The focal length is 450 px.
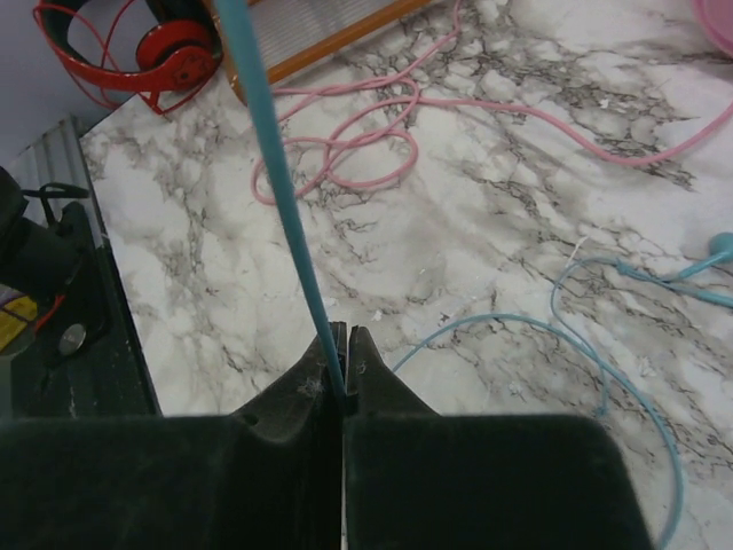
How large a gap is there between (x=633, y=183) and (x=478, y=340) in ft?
0.471

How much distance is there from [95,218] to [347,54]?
1.068 feet

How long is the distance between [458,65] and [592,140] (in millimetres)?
143

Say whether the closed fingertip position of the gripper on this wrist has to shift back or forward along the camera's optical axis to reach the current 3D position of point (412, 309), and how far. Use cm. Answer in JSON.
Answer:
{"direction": "forward", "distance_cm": 15.4}

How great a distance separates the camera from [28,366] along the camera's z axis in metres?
0.414

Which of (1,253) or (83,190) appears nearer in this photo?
(1,253)

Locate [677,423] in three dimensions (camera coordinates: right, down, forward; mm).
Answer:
(154, 73, 223)

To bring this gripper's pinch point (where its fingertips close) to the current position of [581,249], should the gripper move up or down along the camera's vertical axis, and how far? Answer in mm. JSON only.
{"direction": "up", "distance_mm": 38}

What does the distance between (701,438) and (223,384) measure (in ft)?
0.961

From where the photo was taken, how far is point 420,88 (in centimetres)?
39.5

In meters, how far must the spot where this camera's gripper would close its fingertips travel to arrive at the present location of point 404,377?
0.144

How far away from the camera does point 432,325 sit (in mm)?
293

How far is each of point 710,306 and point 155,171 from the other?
503 mm

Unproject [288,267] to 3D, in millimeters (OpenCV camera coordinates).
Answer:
(-65, -9, 358)

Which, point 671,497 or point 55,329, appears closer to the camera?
point 671,497

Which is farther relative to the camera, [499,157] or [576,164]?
[499,157]

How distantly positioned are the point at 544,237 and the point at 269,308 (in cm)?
20.5

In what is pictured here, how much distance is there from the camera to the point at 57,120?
61.5cm

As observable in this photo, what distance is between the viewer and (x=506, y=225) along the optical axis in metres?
0.306

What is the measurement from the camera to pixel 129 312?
0.410 metres

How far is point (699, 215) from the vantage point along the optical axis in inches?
10.36

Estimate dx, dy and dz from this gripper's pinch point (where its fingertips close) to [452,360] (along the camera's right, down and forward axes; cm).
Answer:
(5.7, 3.1, 12.9)

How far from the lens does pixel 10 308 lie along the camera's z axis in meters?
0.462

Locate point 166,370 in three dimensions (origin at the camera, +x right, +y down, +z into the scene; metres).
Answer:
(-0.162, 0.074, 0.356)

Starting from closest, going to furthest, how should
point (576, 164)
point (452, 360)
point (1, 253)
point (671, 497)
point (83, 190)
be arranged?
1. point (671, 497)
2. point (452, 360)
3. point (576, 164)
4. point (1, 253)
5. point (83, 190)

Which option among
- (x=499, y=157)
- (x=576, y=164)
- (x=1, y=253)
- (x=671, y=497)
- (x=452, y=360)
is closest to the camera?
(x=671, y=497)

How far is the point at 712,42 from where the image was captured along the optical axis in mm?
311
